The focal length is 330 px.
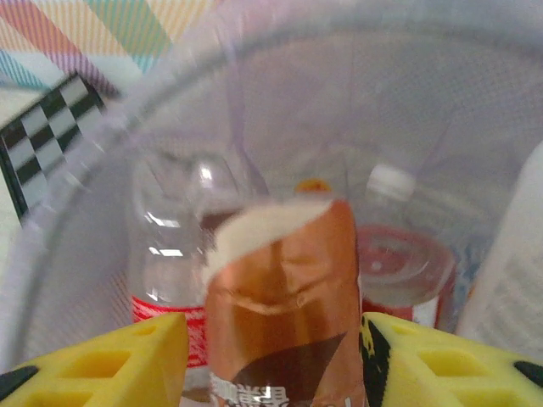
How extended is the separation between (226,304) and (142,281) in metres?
0.071

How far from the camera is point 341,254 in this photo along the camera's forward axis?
0.107m

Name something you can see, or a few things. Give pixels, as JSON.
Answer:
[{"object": "clear red-labelled bottle", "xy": [169, 254]}]

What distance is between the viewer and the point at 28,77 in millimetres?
623

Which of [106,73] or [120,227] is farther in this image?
[106,73]

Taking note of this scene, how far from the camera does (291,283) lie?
0.101 m

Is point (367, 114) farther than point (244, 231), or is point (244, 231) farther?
point (367, 114)

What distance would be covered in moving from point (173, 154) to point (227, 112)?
0.038 metres

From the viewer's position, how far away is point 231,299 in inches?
4.10

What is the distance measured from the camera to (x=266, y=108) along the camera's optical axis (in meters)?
0.194

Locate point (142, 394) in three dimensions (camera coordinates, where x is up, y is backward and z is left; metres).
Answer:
(-0.036, -0.062, 0.024)

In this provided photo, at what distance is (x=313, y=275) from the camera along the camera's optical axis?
102 mm

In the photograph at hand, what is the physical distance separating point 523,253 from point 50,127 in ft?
1.990

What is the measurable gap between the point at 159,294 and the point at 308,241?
0.275 feet

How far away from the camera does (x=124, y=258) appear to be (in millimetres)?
181

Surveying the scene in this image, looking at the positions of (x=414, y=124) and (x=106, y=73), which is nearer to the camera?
(x=414, y=124)

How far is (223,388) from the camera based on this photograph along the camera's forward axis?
0.107 meters

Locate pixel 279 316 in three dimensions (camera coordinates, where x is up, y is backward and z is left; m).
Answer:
(-0.034, -0.100, -0.004)
